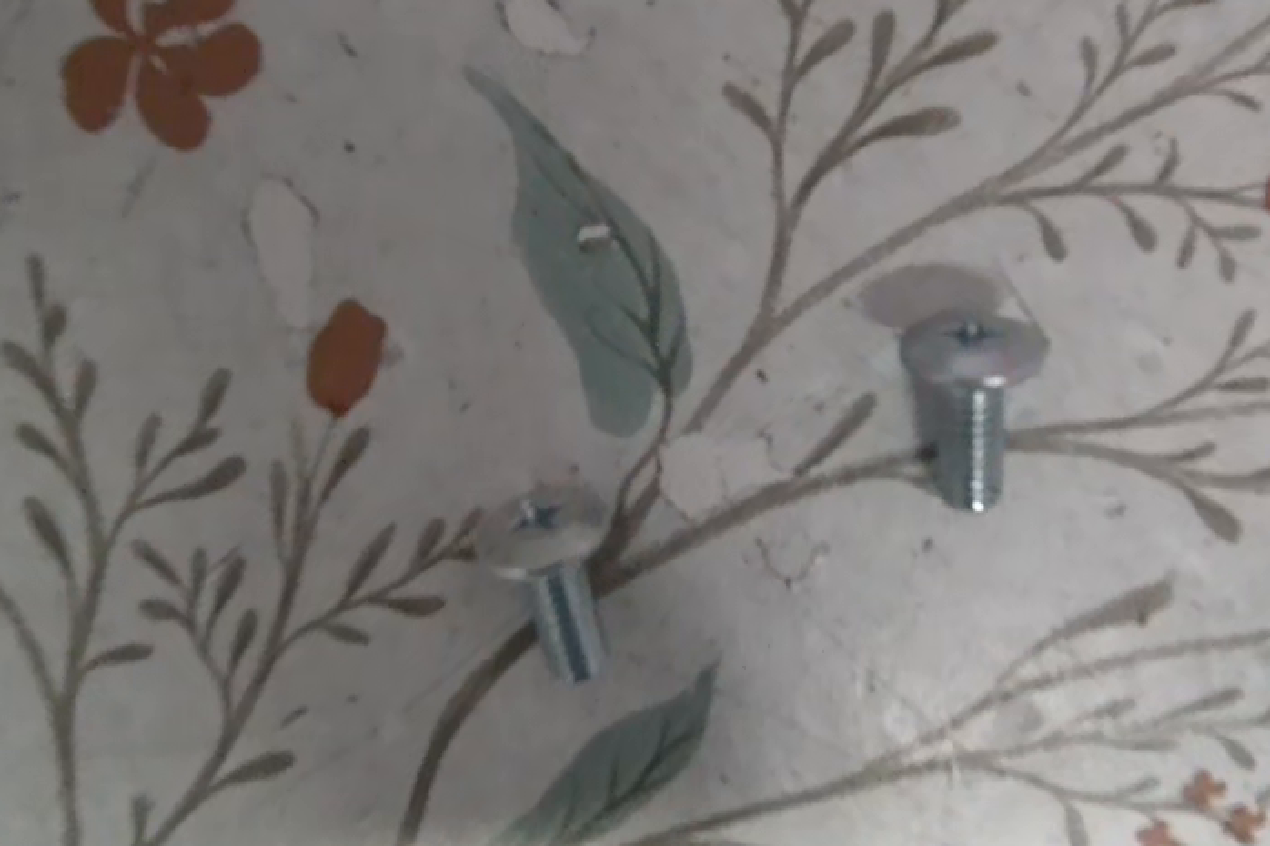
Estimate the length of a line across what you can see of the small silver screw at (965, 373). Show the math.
Physical size: about 1.4 cm
Opposite edges: (933, 472), (984, 315)
Size in the image = sqrt((984 - 933)^2 + (472 - 315)^2) = 165 px
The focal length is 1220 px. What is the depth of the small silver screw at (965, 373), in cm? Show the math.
Distance from the camera = focal length * physical size / size in the image = 1220 * 1.4 / 165 = 10.4 cm
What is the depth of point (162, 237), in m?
0.106
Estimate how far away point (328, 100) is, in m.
0.104
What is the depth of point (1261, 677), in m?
0.117
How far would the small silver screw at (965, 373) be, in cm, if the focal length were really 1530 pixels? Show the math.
Distance from the camera = focal length * physical size / size in the image = 1530 * 1.4 / 165 = 13.0 cm
